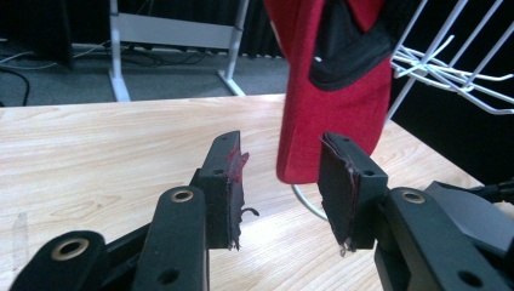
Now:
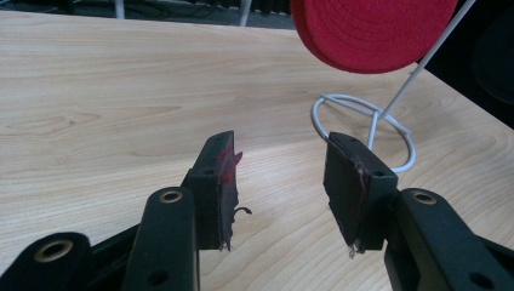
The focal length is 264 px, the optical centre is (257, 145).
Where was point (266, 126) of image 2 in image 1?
[253, 193]
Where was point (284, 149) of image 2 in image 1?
[268, 213]
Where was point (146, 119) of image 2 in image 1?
[156, 196]
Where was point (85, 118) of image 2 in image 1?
[109, 200]
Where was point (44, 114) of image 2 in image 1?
[77, 200]
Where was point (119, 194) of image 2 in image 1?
hidden
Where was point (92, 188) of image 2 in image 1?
hidden
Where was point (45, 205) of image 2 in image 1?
hidden
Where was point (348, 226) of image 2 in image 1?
on the gripper
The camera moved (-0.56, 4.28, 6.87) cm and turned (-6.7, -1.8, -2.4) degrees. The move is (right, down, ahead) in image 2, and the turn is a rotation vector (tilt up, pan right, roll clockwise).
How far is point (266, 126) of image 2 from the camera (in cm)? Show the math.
In image 1: (253, 193)
Lens distortion: small
Without the rotation = (253, 193) rotated by (6.7, 1.8, 2.4) degrees = (260, 162)
Parallax in y = 162 - 126 = 36 px
Pixels from centre = 162 - 145 = 17 px
Depth = (focal length * move down - pixels from centre * move ahead) / parallax = (264 * 4.28 - 17 * 6.87) / 36 = (1129.92 - 116.79) / 36 = 1013.13 / 36 = 28.1 cm
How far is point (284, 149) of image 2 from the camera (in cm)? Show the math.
In image 1: (268, 213)
Lens distortion: small
Without the rotation = (268, 213) rotated by (6.7, 1.8, 2.4) degrees = (274, 182)
Parallax in y = 182 - 149 = 33 px
Pixels from centre = 182 - 145 = 37 px
Depth = (focal length * move down - pixels from centre * move ahead) / parallax = (264 * 4.28 - 37 * 6.87) / 33 = (1129.92 - 254.19) / 33 = 875.73 / 33 = 26.5 cm
